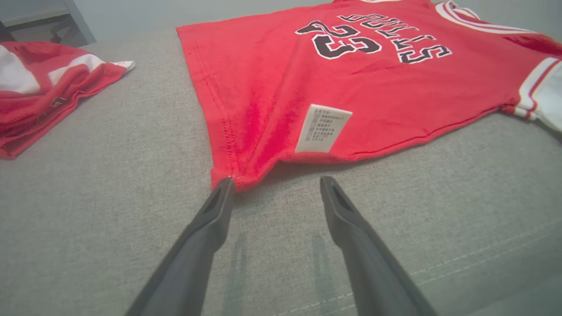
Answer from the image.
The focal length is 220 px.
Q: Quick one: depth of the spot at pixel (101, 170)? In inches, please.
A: 6.4 inches.
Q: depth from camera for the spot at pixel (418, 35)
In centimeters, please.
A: 26.5 centimeters.
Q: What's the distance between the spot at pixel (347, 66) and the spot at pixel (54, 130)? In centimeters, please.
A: 28.3 centimeters.
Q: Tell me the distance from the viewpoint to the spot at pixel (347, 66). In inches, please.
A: 8.7 inches.
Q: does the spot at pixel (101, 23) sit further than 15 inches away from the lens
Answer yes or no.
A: Yes.
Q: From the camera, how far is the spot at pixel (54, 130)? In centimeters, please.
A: 19.1 centimeters.
